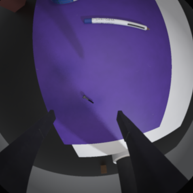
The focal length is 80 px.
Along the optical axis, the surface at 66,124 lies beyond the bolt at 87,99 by 0.028 m.
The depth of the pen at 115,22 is 0.101 m.
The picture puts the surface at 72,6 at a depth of 0.085 m.
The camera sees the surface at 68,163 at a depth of 1.757 m.
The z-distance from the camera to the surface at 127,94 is 0.163 m.
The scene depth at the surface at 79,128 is 0.191 m.
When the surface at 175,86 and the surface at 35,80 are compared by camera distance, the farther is the surface at 35,80.
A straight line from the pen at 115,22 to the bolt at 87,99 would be 0.157 m long.
